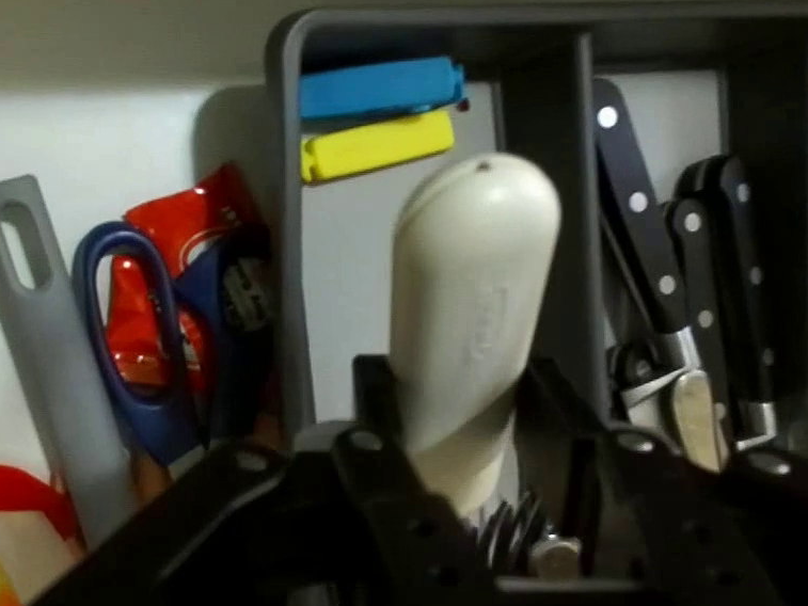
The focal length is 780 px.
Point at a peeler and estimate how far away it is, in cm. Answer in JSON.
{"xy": [472, 280], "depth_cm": 14.1}
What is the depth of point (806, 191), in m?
0.302
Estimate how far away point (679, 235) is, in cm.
30.6
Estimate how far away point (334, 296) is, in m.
0.275
